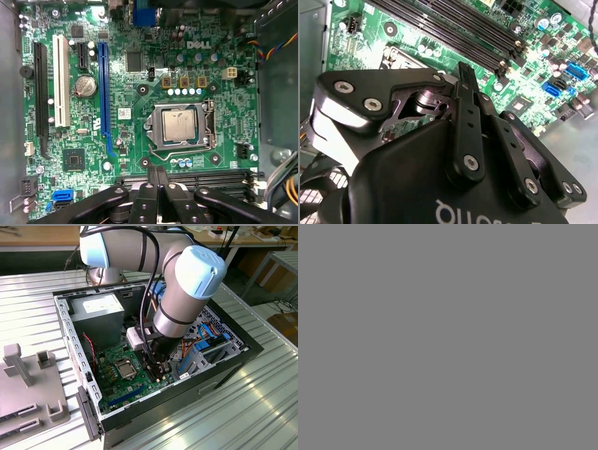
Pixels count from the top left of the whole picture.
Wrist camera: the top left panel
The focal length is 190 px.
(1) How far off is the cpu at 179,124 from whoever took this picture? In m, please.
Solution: 0.191m
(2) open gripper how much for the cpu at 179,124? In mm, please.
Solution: 33mm
